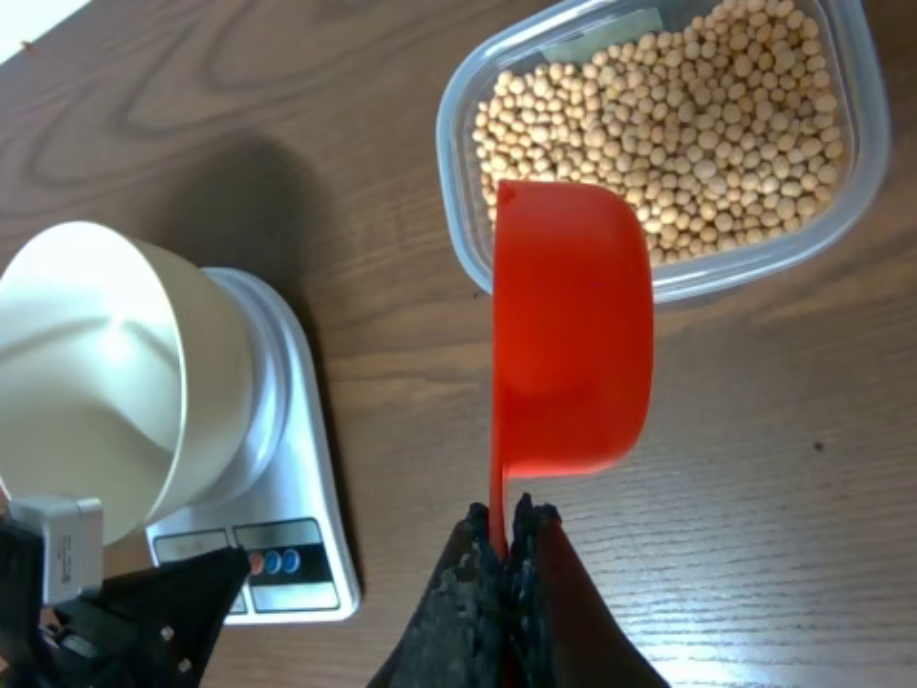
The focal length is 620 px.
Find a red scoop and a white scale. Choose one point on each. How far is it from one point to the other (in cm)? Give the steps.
Red scoop: at (574, 270), depth ≈ 10.0 cm
White scale: at (268, 513), depth ≈ 36.4 cm
Difference in the image plane ≈ 18.2 cm
Depth difference = 36.4 − 10.0 = 26.4 cm
Distance = √(difference in the image plane² + depth difference²) = √(18.2² + 26.4²) = 32.1 cm
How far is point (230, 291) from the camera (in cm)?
35.8
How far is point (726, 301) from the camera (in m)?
0.281
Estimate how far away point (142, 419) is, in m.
0.386
